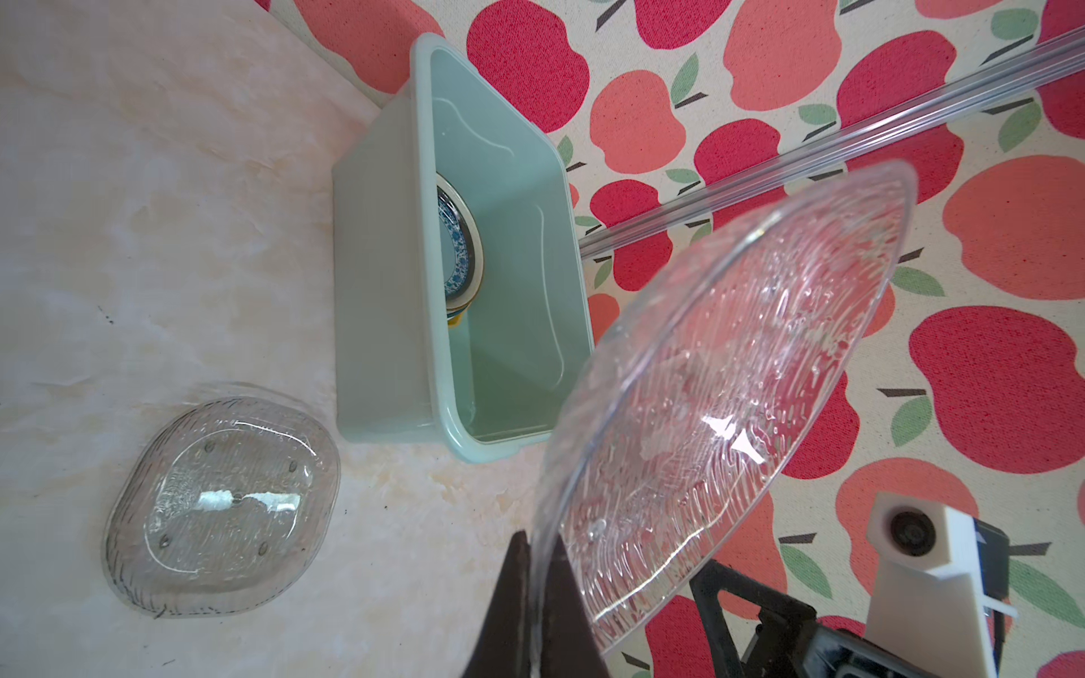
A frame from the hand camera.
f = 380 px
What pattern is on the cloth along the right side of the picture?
red and coral apples with green leaves
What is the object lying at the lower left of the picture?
It is a clear, see-through dish with rounded corners.
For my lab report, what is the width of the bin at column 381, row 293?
29.1 cm, roughly.
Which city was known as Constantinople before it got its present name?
Istanbul, in Turkey, was once known as Constantinople.
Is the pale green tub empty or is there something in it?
It is not empty, as there is something round inside it.
